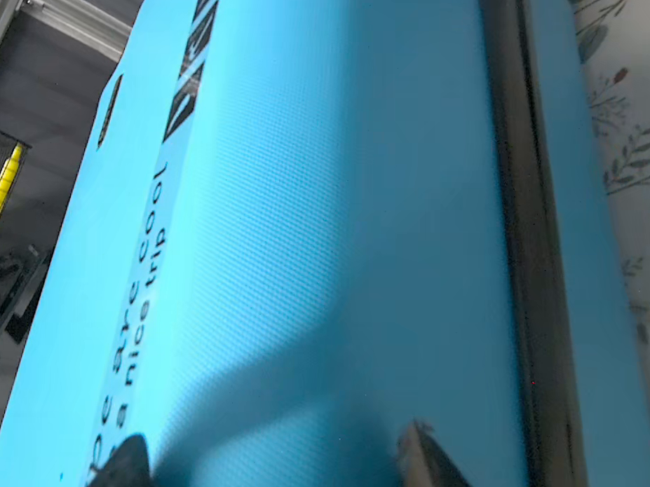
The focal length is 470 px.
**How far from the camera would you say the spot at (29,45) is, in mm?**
Approximately 672 mm.

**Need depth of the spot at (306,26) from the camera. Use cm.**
Approximately 11.8 cm.

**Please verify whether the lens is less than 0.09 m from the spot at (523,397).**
No.

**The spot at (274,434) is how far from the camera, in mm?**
Approximately 90 mm.

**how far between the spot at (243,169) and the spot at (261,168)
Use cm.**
Approximately 0.4 cm.

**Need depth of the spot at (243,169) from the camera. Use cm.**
Approximately 10.7 cm.

